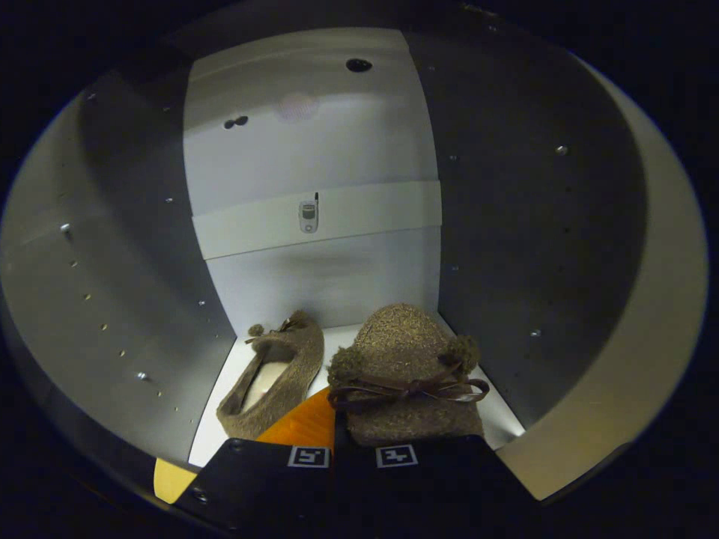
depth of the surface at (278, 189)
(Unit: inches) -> 10.6
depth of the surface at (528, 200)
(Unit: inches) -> 5.7
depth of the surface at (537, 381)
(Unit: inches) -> 5.8
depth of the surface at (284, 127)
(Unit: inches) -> 9.3
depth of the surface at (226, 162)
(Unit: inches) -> 9.6
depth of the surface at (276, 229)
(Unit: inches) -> 11.5
